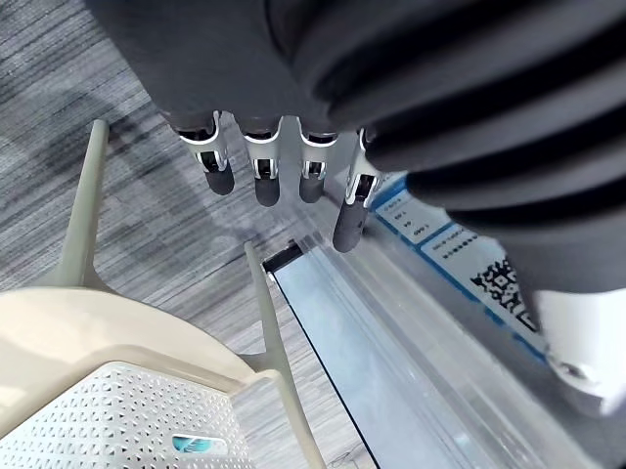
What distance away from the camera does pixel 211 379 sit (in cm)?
38.3

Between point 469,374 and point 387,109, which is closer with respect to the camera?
point 387,109

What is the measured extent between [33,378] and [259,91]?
0.413 meters

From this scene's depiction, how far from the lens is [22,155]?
0.526m

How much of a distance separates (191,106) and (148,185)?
0.659m

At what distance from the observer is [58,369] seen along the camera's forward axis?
12.25 inches

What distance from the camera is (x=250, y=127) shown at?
5.82 inches

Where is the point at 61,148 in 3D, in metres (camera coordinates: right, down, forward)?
(-0.470, -0.173, 0.541)

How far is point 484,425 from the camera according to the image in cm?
19.6

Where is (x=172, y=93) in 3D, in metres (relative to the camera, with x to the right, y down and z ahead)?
(-0.034, -0.035, 0.070)

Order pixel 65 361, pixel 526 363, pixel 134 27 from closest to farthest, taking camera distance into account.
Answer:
pixel 134 27 < pixel 526 363 < pixel 65 361

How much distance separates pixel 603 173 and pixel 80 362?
42.4 cm

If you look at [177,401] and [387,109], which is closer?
[387,109]

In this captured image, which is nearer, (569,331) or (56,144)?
(569,331)

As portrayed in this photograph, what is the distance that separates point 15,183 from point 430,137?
761mm

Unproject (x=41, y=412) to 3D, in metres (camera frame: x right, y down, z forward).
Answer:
(-0.285, 0.174, 0.302)

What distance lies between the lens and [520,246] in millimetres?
78

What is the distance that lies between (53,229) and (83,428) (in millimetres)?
522

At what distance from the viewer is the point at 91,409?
0.276 metres

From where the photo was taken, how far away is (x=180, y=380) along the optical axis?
1.106 feet

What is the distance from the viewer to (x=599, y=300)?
6.3 cm

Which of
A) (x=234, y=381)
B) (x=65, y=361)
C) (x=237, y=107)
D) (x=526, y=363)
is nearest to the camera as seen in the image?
(x=237, y=107)

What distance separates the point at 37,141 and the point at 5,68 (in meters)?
0.116
